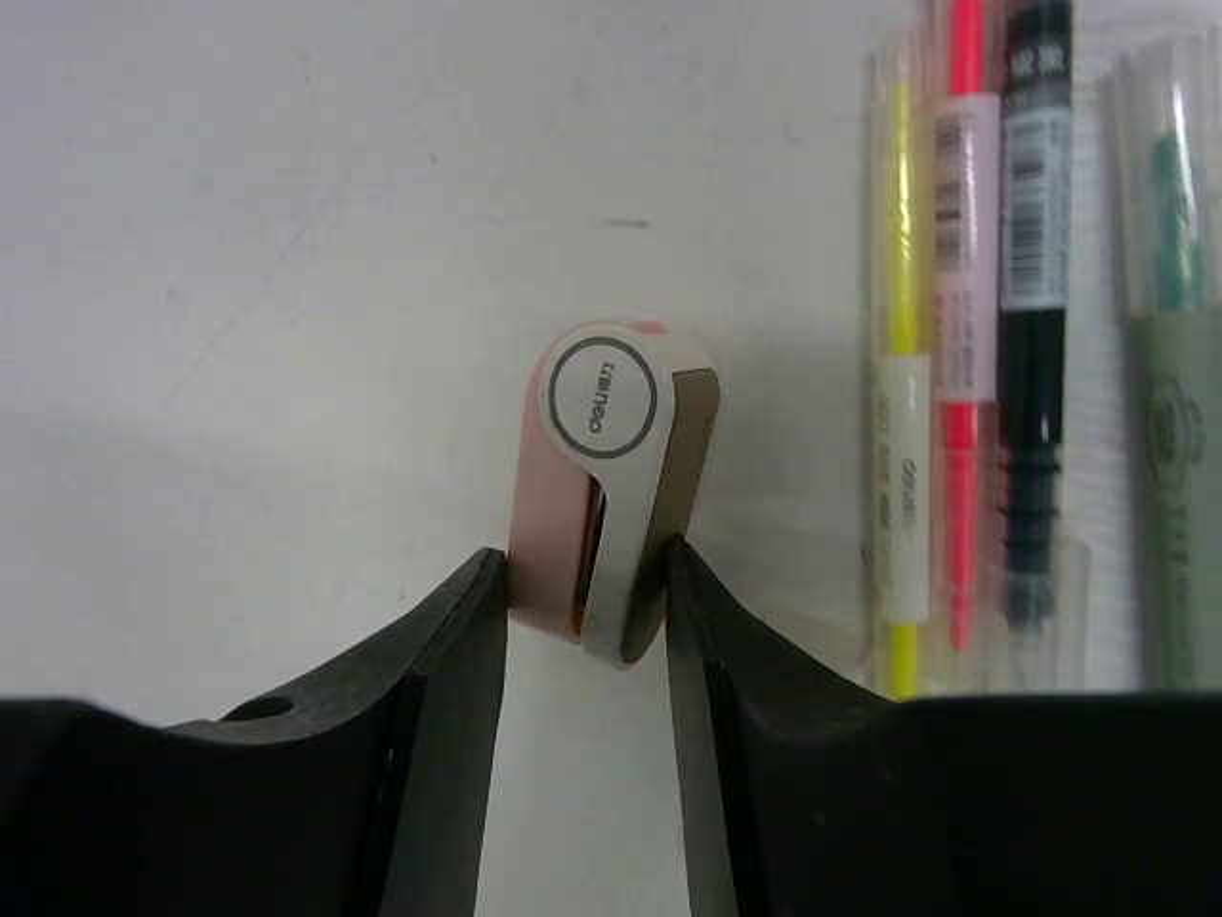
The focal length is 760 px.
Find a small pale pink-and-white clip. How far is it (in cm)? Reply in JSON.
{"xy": [608, 488], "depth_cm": 13.0}
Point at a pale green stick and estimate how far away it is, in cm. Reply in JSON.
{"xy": [1175, 344], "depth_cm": 11.2}
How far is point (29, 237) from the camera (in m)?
0.25
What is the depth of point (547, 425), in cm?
13.3
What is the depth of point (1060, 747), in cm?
3.2
